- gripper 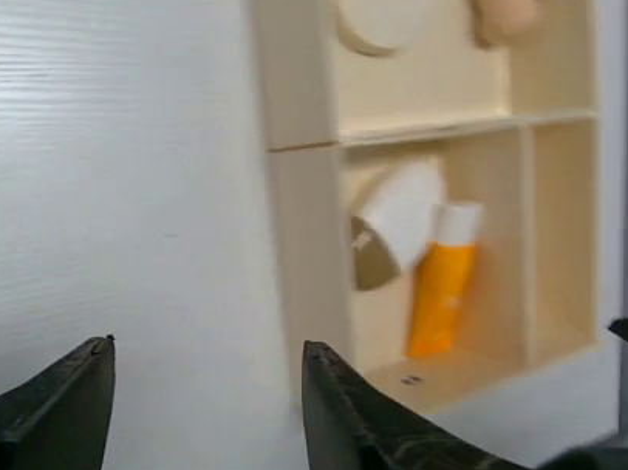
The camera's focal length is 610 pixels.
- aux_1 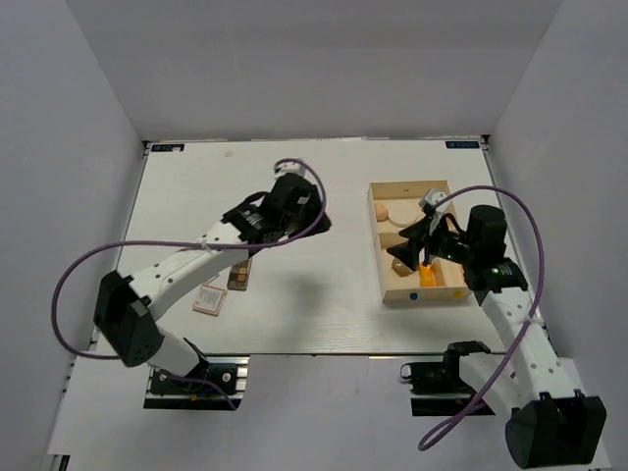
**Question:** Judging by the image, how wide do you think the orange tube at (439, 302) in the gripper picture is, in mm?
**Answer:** 37 mm

